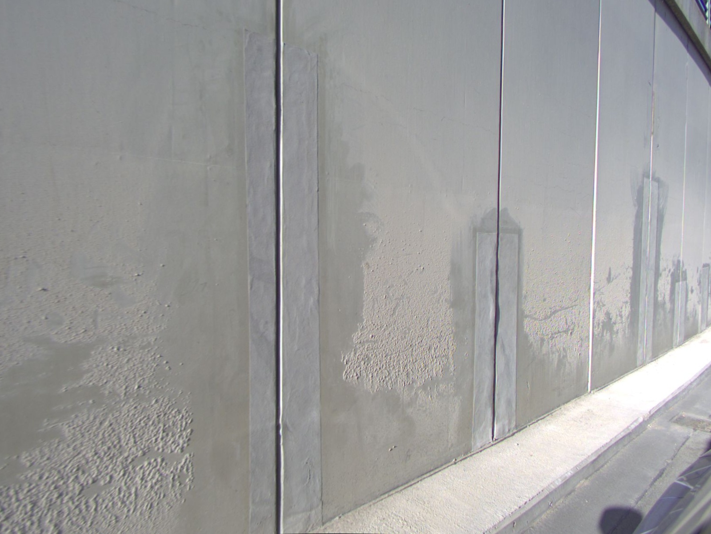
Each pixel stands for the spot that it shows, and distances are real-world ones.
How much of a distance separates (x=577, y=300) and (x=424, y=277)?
2494mm

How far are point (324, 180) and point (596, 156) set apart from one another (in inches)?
148

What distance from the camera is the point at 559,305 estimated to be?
4.26 meters

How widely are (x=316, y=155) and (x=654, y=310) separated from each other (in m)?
6.16

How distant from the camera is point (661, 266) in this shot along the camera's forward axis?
6583 millimetres

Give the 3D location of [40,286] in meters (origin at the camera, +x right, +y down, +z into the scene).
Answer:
(-1.05, 0.06, 1.42)

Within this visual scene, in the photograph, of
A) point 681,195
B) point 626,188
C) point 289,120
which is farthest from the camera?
point 681,195

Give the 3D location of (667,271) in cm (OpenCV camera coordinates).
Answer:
(465, 6, 682)

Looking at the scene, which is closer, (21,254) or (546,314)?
(21,254)

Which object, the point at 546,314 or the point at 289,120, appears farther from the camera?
the point at 546,314

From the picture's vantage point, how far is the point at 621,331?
5393 mm

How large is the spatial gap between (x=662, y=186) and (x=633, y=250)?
1490mm

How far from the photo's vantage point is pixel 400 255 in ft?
8.73

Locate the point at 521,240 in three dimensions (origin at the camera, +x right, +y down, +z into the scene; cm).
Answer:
(135, -21, 366)

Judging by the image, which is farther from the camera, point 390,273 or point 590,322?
point 590,322

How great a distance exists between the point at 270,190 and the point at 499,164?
2.07m

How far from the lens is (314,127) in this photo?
6.93 feet

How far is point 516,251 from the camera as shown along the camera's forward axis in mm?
3638

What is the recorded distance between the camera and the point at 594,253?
479 cm

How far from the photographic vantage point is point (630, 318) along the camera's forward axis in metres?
5.63

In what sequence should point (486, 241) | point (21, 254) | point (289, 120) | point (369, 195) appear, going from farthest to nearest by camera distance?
point (486, 241), point (369, 195), point (289, 120), point (21, 254)

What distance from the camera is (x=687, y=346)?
7.33 metres

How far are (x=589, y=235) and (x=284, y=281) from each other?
3836 millimetres
